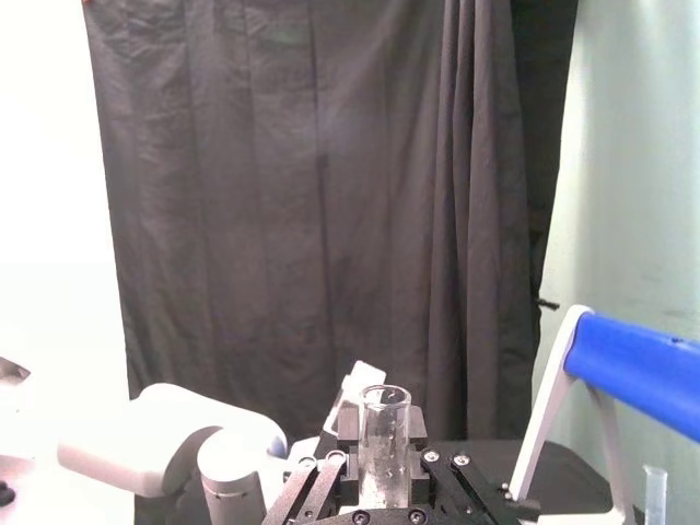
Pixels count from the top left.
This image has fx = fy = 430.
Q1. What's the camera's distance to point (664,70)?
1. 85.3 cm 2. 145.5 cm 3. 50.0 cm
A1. 1.

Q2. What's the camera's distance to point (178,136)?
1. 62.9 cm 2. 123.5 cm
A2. 2.

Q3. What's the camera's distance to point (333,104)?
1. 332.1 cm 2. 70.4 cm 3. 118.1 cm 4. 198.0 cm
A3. 3.

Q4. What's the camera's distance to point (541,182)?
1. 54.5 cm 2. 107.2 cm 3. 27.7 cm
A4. 2.

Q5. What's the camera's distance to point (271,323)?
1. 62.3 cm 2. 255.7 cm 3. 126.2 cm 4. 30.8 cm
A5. 3.

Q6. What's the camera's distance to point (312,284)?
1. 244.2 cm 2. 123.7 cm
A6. 2.

